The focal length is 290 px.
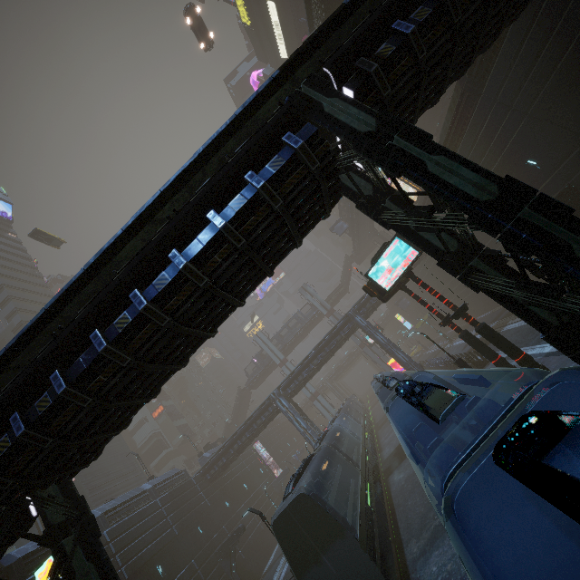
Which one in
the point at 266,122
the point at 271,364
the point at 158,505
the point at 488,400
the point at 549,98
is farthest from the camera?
the point at 271,364

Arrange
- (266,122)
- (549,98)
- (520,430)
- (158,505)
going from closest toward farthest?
(520,430) < (266,122) < (549,98) < (158,505)

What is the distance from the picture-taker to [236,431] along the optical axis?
3547 cm

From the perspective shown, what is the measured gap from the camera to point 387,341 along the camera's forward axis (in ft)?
110

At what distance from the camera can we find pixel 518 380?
14078 millimetres

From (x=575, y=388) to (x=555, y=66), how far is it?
18.9m

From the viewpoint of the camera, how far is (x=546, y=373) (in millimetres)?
11852

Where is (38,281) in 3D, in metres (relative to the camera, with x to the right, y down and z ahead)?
(-48.29, -1.65, 55.69)

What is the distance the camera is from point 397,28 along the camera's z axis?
7.17 metres

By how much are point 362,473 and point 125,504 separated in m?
21.4

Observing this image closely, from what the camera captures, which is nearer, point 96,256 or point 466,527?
point 466,527

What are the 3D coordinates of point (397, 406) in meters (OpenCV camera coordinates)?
(3.96, 4.29, 10.70)

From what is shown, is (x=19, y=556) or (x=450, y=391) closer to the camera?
(x=450, y=391)

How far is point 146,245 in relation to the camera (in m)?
7.19

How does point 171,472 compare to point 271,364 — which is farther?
point 271,364

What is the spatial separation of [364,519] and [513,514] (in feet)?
43.8

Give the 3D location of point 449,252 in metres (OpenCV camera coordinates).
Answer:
(4.16, -0.98, 7.59)

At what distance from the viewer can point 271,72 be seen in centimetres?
5381

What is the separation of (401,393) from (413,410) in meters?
3.34

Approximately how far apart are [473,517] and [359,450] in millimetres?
26360

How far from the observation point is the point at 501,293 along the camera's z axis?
24.5 feet

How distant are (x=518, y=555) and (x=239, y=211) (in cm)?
708

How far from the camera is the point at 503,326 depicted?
88.2 feet
